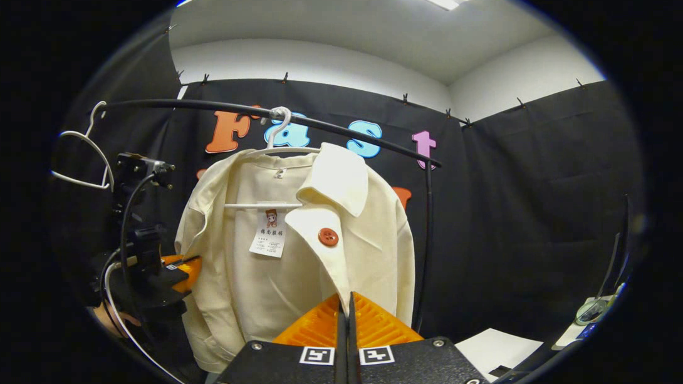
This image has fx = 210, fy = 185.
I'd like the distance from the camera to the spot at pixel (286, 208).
roughly 29.1 centimetres
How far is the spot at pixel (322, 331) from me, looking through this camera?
roughly 8.5 centimetres
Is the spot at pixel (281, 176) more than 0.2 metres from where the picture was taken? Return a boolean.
true
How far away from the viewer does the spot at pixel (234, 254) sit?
roughly 27.4 centimetres
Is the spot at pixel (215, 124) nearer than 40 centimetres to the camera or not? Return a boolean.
false
